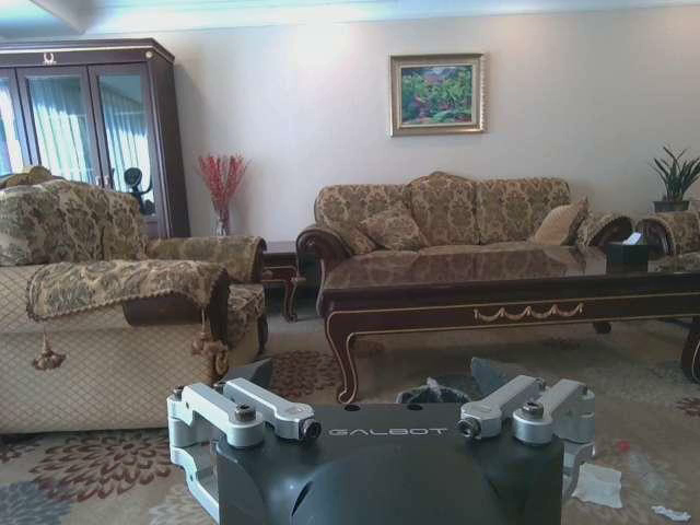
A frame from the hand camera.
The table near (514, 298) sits 176.6 centimetres from the camera.
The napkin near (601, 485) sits 122.6 centimetres from the camera.
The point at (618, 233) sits 286.6 centimetres from the camera.
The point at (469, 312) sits 177.7 centimetres from the camera.
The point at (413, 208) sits 349.8 centimetres from the camera.
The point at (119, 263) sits 148.5 centimetres from the camera.
